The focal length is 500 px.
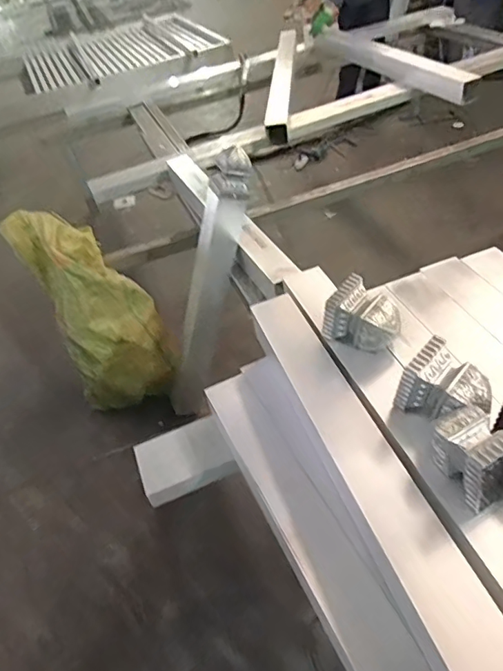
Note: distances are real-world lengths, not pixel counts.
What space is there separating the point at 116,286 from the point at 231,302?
39.2cm

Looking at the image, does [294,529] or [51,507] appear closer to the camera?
[294,529]

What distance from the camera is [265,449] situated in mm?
990

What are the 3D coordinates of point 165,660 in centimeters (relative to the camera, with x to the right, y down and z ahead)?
(-23.9, 89.9, 132.9)

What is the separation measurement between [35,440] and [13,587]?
57.8 cm

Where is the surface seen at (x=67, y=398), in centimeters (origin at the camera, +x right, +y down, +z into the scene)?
(-77.7, 26.9, 211.9)

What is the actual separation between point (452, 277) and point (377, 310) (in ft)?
0.903

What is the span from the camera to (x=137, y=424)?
76.11 inches

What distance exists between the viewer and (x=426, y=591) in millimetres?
661

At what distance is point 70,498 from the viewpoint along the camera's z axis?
173.6cm

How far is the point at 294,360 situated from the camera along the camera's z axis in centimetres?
100.1

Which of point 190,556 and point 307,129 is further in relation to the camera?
point 307,129

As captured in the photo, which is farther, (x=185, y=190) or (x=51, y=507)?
(x=185, y=190)

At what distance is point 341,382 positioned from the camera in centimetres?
94.8

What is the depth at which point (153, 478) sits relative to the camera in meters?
1.084

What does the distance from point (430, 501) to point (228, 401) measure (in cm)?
48.0

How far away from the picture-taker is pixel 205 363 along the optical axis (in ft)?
5.954

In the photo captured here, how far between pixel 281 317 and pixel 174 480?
0.427 m

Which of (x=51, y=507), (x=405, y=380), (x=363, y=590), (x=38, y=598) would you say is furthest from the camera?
(x=51, y=507)

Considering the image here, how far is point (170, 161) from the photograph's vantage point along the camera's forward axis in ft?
6.861

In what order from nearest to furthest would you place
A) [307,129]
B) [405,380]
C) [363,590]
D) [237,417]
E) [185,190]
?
[363,590] < [405,380] < [237,417] < [185,190] < [307,129]

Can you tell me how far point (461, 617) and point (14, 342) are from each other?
2.273m

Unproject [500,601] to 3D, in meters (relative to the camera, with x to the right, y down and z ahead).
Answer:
(0.332, 0.354, 0.635)
